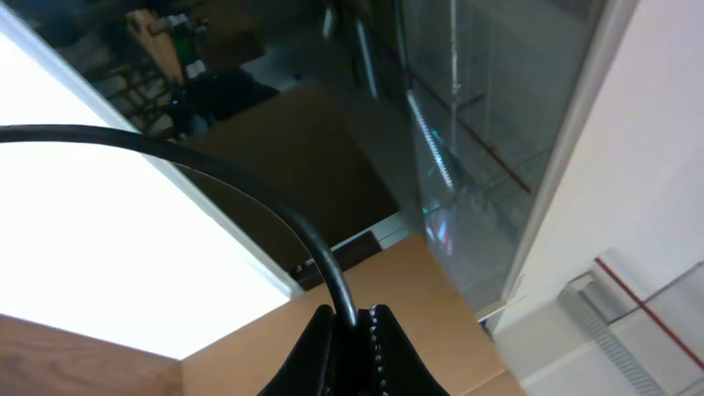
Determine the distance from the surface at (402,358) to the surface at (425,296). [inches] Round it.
36 inches
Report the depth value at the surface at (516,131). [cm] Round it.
123 centimetres
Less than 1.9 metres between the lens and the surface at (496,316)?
no
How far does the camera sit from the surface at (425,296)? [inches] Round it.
36 inches
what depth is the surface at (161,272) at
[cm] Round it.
71 centimetres
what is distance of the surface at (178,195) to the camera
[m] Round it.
0.59 metres
